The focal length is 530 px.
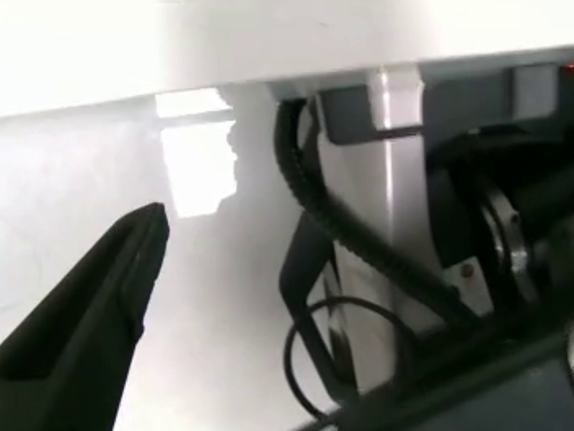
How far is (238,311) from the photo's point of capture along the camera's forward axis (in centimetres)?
66.0

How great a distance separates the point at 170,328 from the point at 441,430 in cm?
49.1

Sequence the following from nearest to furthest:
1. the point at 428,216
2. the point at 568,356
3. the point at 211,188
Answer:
the point at 568,356, the point at 428,216, the point at 211,188

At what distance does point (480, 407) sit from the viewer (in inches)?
8.47

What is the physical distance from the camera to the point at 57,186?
2.046 ft

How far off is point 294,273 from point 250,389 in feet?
0.845

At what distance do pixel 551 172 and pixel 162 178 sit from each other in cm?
41.2

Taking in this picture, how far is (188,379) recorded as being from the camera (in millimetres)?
675

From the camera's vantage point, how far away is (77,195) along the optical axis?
0.626m

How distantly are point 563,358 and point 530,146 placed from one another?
320mm

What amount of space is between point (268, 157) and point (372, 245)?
0.219 metres

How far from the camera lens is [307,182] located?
18.50 inches

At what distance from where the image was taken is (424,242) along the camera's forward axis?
0.464 m

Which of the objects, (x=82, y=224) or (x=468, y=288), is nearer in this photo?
(x=468, y=288)

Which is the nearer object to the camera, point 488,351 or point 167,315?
point 488,351

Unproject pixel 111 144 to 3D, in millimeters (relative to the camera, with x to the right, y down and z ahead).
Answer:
(-193, -77, 617)

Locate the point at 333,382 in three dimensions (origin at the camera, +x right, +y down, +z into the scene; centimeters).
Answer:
(4.5, 16.3, 50.8)

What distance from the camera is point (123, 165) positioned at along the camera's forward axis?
0.622 meters

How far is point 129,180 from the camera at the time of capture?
24.61 inches

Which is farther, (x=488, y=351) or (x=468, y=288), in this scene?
(x=468, y=288)

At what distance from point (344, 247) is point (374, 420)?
0.236 metres

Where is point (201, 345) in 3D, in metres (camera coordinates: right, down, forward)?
(-0.106, 0.162, 0.666)

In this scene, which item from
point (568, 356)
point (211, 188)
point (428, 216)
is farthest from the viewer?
point (211, 188)
